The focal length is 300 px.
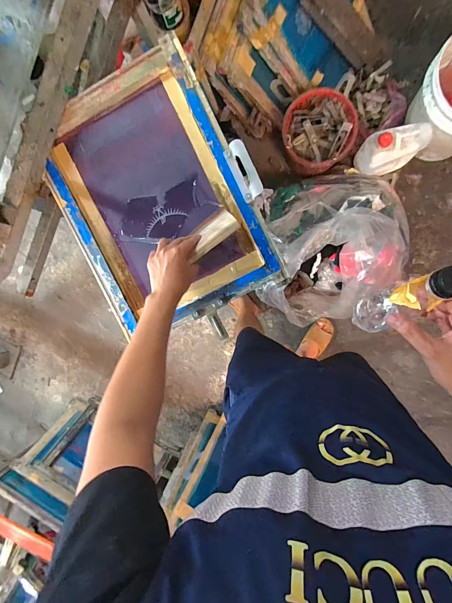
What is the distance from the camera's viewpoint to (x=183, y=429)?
4.735ft

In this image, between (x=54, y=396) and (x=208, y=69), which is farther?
(x=54, y=396)

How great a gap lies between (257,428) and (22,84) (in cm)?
73.4

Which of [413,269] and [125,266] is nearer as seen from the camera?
[125,266]

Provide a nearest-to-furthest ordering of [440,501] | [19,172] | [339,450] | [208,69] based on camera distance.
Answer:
[440,501] < [339,450] < [19,172] < [208,69]

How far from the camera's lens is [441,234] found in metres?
1.22

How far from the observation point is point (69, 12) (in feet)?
1.93

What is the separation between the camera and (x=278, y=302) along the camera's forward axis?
3.970 ft

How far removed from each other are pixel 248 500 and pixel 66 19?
849mm

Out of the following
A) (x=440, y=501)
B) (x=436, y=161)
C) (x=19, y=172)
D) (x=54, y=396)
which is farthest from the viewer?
(x=54, y=396)

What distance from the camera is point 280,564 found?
0.638ft

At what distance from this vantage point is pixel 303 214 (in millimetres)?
1165

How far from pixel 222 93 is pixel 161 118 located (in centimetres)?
52.4

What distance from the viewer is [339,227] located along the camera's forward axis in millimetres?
1071

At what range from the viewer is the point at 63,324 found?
147.0 cm

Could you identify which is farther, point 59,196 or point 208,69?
point 208,69

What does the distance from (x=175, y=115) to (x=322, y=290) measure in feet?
2.76

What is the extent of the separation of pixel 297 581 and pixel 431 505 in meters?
0.12

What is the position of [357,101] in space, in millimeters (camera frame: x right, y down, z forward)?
(474, -719, 1098)

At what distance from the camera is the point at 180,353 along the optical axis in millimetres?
1431

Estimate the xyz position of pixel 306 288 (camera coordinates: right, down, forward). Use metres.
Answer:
(0.336, -0.052, 1.273)

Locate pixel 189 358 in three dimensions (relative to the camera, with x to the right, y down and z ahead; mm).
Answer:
(-172, 269, 1427)

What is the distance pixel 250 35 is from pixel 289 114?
0.26 m
